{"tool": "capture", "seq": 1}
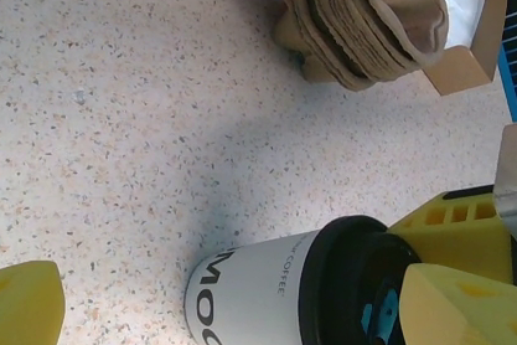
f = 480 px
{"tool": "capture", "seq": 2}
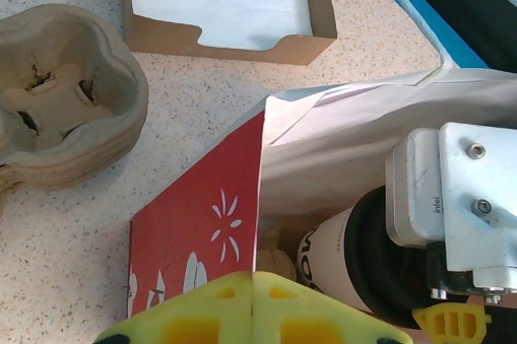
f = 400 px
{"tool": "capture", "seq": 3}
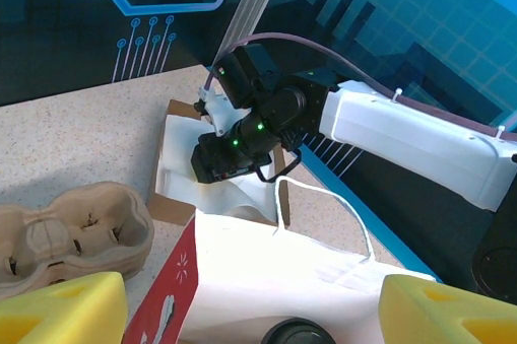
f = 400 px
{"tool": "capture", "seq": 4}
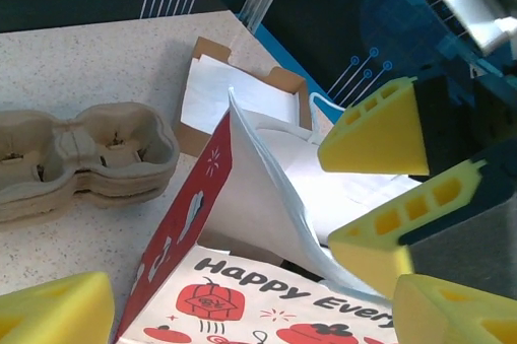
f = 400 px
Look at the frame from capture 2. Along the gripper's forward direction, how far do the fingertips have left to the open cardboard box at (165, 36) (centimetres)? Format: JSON {"estimate_cm": 29.0}
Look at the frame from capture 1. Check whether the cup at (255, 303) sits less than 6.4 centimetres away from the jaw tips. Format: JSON {"estimate": false}
